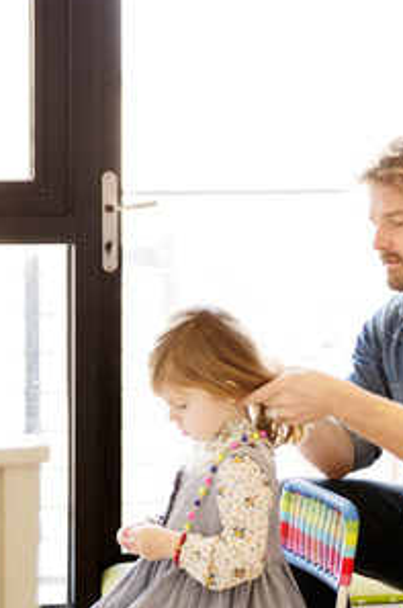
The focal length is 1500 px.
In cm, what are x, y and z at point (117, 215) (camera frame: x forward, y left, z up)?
(337, 19, 20)

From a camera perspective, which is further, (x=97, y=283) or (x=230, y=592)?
(x=97, y=283)

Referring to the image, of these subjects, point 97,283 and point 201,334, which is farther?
point 97,283

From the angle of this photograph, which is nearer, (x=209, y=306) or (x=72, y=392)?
(x=209, y=306)

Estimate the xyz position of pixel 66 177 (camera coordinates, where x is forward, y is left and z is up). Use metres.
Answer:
(3.35, 0.30, 0.28)

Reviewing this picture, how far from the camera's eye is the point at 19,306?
3377mm

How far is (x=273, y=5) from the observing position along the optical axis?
11.3ft

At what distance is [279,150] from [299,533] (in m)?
1.29

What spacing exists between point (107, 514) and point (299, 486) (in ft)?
3.74

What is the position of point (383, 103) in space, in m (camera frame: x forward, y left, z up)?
(3.52, -0.43, 0.48)

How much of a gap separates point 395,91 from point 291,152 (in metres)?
0.30

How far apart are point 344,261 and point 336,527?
133 centimetres

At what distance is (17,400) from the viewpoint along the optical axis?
340 cm

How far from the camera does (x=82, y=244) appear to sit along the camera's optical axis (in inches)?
132

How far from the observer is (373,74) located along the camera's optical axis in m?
3.51

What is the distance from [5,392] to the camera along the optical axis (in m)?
3.40

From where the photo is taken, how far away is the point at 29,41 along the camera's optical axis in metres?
3.32

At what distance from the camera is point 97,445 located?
11.2 feet

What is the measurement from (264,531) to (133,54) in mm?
1541

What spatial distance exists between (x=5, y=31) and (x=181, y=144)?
1.52 ft

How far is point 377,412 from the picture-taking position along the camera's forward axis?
225cm
